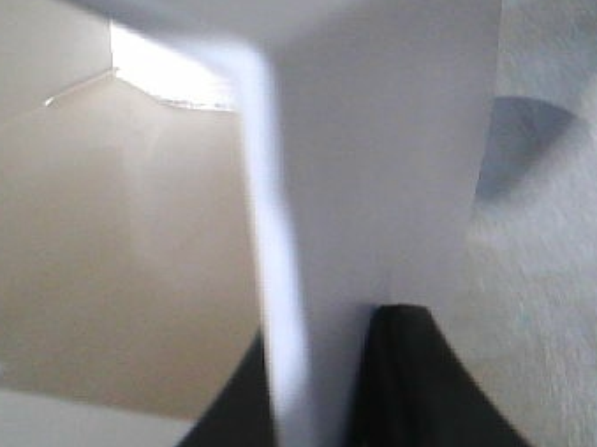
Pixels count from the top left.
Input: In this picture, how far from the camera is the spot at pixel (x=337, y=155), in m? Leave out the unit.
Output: 0.092
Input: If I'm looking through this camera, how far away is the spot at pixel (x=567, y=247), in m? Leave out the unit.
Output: 0.666
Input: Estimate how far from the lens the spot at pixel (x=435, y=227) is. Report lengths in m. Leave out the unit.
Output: 0.176
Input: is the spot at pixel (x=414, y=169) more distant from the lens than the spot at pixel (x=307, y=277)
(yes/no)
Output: yes
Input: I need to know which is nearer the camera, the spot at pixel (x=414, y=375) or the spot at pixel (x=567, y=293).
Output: spot at pixel (x=414, y=375)
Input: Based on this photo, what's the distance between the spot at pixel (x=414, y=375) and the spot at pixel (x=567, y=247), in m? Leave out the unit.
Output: 0.604
